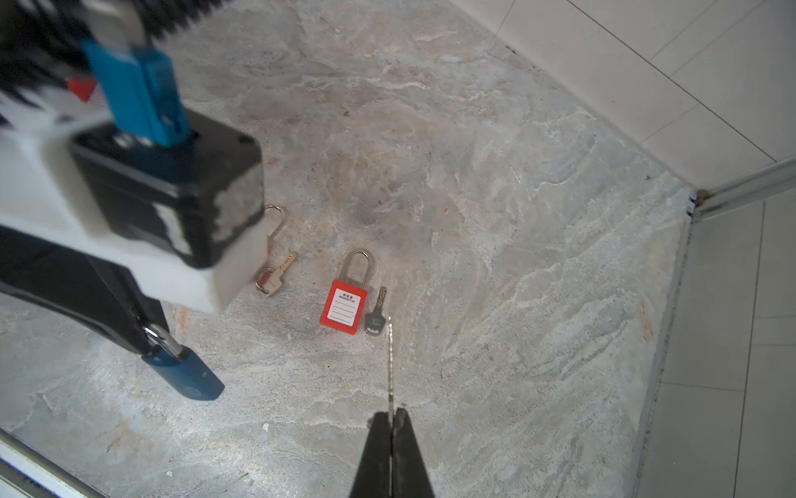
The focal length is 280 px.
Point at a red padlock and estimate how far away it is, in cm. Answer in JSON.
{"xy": [346, 298], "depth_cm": 29.4}
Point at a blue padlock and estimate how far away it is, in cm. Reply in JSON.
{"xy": [175, 362], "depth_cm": 15.6}
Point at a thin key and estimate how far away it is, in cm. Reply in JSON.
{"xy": [272, 284], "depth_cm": 29.7}
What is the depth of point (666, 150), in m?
0.481
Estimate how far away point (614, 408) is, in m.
0.350
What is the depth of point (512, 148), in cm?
41.6
